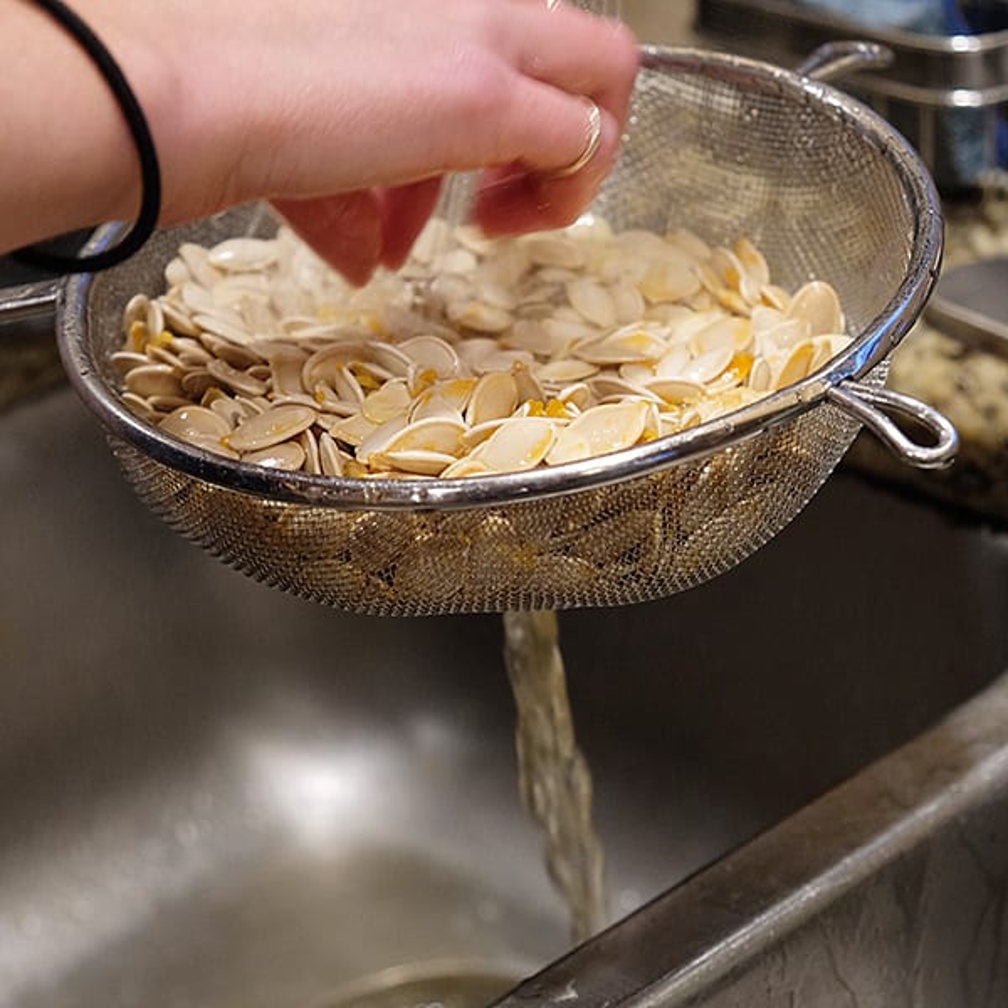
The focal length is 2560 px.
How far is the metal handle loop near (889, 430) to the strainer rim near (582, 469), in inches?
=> 2.6
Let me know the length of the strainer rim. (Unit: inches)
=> 7.1
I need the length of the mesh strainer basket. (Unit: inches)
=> 7.4
